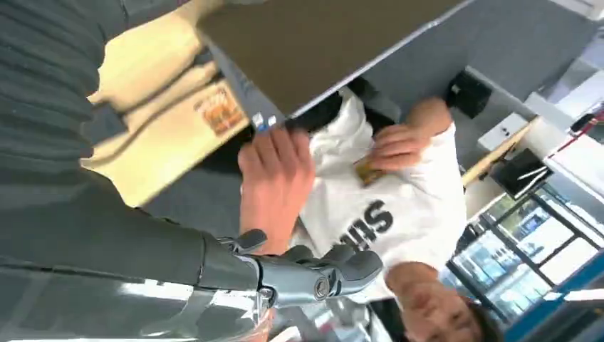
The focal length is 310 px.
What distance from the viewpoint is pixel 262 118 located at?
0.585 m

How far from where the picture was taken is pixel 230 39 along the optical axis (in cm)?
34.0

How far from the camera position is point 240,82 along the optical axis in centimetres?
49.0
